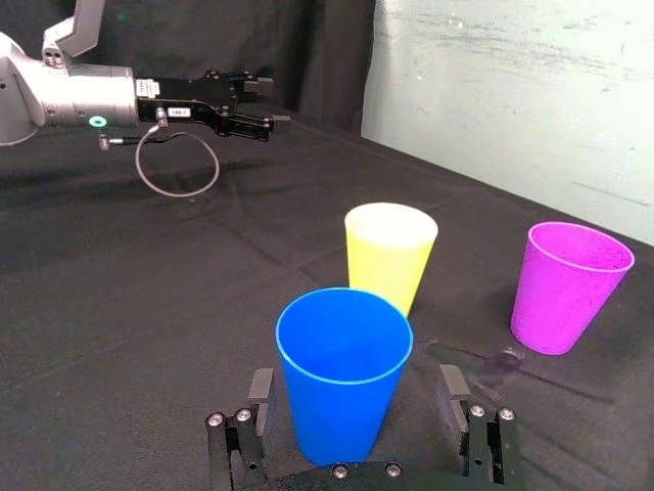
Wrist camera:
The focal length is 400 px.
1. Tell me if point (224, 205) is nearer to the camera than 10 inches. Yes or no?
no
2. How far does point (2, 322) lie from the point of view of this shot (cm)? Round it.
29 centimeters
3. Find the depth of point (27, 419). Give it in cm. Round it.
23 centimeters
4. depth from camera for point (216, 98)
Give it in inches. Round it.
16 inches
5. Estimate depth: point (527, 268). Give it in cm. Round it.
27 centimeters
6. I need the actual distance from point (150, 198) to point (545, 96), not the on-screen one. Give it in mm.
674 millimeters
